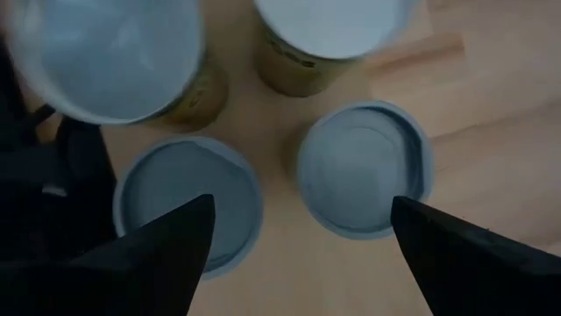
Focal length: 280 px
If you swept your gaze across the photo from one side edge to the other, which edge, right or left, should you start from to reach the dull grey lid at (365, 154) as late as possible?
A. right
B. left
B
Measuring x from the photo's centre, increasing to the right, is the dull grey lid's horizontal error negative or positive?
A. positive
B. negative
A
